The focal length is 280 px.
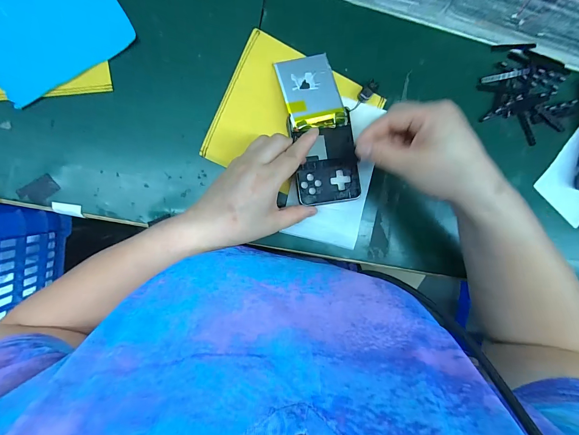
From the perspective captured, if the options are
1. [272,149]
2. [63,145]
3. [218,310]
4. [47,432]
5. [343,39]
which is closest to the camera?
[47,432]

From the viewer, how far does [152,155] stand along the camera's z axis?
0.310 metres

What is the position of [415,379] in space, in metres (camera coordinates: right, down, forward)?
(0.080, 0.102, 0.177)

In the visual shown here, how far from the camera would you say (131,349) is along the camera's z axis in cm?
17.0

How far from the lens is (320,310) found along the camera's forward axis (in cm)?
21.9

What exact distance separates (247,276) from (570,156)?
45.1 centimetres

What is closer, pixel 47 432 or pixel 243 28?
pixel 47 432

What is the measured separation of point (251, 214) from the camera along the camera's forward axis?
26.5 centimetres

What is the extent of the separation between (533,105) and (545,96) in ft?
0.067

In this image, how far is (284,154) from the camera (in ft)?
0.893

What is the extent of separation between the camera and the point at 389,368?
186 millimetres

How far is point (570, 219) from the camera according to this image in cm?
38.6

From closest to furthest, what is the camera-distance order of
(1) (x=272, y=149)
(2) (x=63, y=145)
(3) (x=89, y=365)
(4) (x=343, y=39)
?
(3) (x=89, y=365) < (1) (x=272, y=149) < (2) (x=63, y=145) < (4) (x=343, y=39)

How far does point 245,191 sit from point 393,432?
0.656 feet

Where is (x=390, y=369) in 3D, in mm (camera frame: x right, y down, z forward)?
(67, 100, 185)

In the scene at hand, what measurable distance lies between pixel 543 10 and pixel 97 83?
1.642ft

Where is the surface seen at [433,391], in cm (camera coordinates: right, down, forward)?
(8.9, 10.8, 17.3)

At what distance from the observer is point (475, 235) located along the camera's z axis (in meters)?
0.262

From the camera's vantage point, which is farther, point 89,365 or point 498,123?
point 498,123

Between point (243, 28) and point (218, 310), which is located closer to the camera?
point (218, 310)

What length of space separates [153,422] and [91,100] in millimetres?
314

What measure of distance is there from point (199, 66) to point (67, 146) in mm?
166

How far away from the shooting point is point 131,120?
1.012 ft
